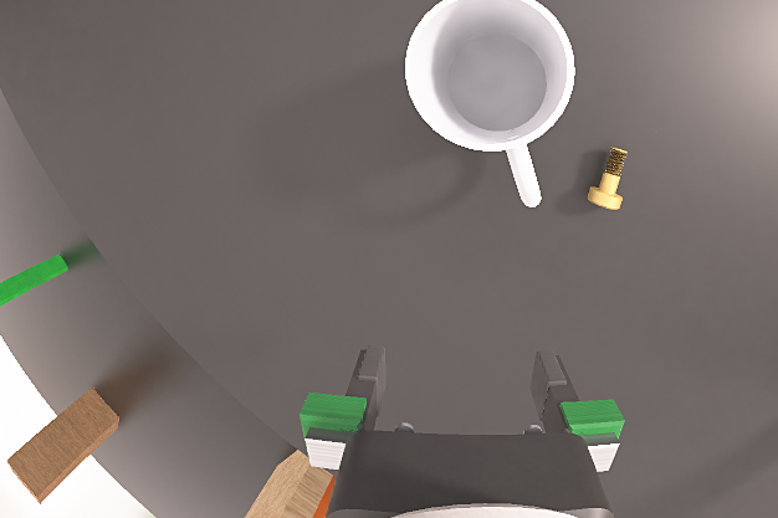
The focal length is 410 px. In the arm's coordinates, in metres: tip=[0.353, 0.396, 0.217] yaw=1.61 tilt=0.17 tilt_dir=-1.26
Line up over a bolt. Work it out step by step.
Bolt: at (609, 183)
Where the gripper would land: (486, 243)
Error right in the picture ≈ 0.077 m
Error up in the picture ≈ 0.054 m
Picture right, in the arm's axes = (cos(yaw), sin(yaw)) = (cos(1.61), sin(1.61)) = (-0.039, 0.999)
Picture up, in the arm's axes = (-sin(yaw), cos(yaw)) = (-0.999, -0.039)
Move = error right × picture right + error up × picture up = 0.077 × (-0.039, 0.999) + 0.054 × (-0.999, -0.039) = (-0.057, 0.075) m
New position = tip + move = (0.353, 0.396) + (-0.057, 0.075) = (0.296, 0.471) m
Distance to move = √((-0.057)² + 0.075²) = 0.094 m
Already lined up (within 0.02 m)? 0.094 ≥ 0.02, so no
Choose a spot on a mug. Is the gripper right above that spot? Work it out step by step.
Mug: at (491, 75)
Where the gripper would land: (486, 243)
Error right in the picture ≈ -0.003 m
Error up in the picture ≈ 0.116 m
Picture right, in the arm's axes = (cos(yaw), sin(yaw)) = (cos(1.61), sin(1.61)) = (-0.039, 0.999)
Picture up, in the arm's axes = (-sin(yaw), cos(yaw)) = (-0.999, -0.039)
Move = error right × picture right + error up × picture up = -0.003 × (-0.039, 0.999) + 0.116 × (-0.999, -0.039) = (-0.116, -0.008) m
New position = tip + move = (0.353, 0.396) + (-0.116, -0.008) = (0.237, 0.388) m
Distance to move = √((-0.116)² + (-0.008)²) = 0.116 m
Lined up (within 0.02 m)? 0.116 ≥ 0.02, so no
